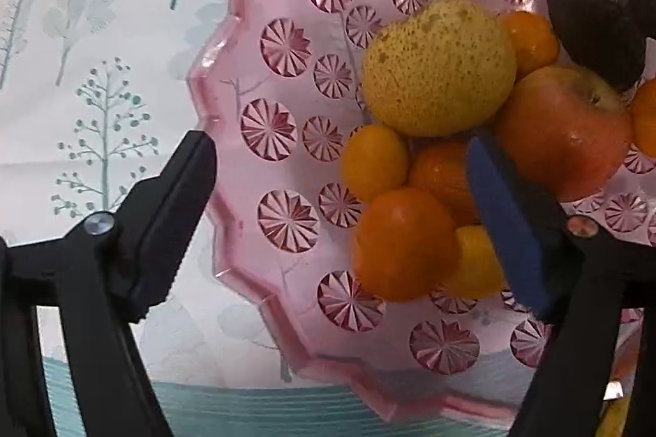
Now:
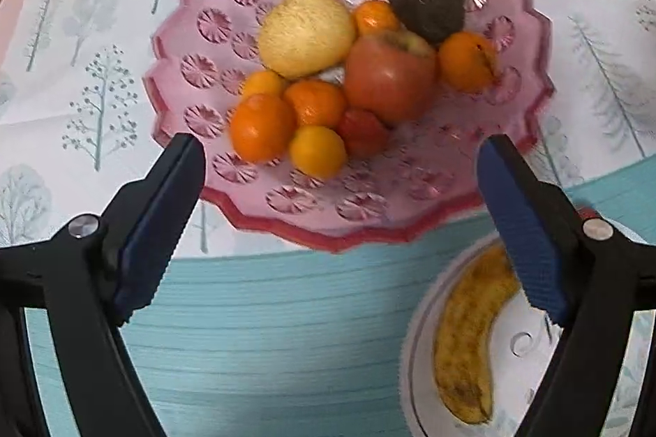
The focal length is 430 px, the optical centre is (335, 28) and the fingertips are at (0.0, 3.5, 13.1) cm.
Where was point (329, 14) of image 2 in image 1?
[485, 42]
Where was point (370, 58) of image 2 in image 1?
[549, 115]
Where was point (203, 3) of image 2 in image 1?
[267, 11]
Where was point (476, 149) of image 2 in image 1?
out of view
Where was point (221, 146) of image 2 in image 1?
[324, 263]
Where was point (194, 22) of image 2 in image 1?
[255, 45]
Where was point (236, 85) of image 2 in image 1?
[327, 146]
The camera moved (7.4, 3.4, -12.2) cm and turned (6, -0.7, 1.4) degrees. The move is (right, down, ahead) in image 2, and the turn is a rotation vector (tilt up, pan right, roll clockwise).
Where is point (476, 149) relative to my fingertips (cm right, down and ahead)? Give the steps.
In image 1: out of view, so can't triangulate
Estimated depth: about 24.2 cm
Right of the camera: about 8.4 cm
Down from the camera: about 7.2 cm
Offset = (right, down, depth) - fingertips = (8.4, 7.2, 24.2) - (0.0, 3.5, 13.1) = (8.4, 3.7, 11.1) cm
Would closing now pinch that exact spot? no
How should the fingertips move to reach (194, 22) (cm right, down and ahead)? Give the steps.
In image 1: (255, 45)
Lens distortion: small
With the camera's turn undone = (255, 45) rotated by (-6, 0.7, -1.4) degrees = (261, 92)
Disparity in y = 92 - 22 = 70 px
Pixels from centre = 92 - 28 = 64 px
Depth = (focal length * move down - pixels from centre * move ahead) / disparity = (430 * 3.4 - 64 * (-12.2)) / 70 = (1462 - (-780.8)) / 70 = 2242.8 / 70 = 32.0 cm
Right of the camera: about -10.9 cm
Down from the camera: about -0.5 cm
Offset = (right, down, depth) - fingertips = (-10.9, -0.5, 32.0) - (0.0, 3.5, 13.1) = (-10.9, -4.0, 18.9) cm
Would closing now pinch that exact spot? no
